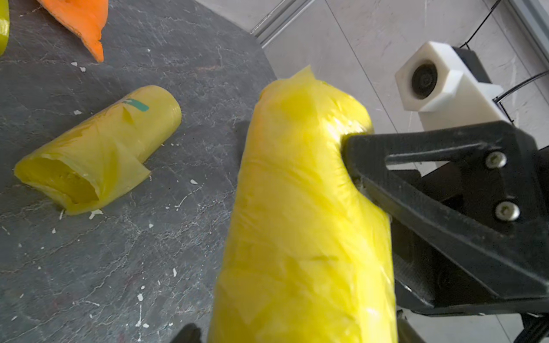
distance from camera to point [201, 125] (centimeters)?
40.1 centimeters
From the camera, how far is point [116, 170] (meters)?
0.214 meters
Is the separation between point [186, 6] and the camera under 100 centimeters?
yes
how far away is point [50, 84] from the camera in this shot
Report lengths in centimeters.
26.4 centimeters
